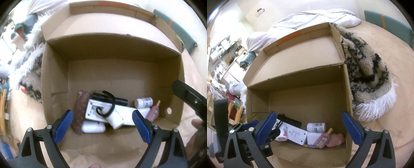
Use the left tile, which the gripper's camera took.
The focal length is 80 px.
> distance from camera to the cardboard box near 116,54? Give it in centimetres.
approx. 16.4 cm
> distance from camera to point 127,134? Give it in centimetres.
approx. 14.5 cm
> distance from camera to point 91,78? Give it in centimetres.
approx. 19.0 cm
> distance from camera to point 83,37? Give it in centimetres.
approx. 9.4 cm
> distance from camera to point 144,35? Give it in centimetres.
approx. 10.0 cm
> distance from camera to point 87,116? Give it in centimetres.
approx. 15.8 cm
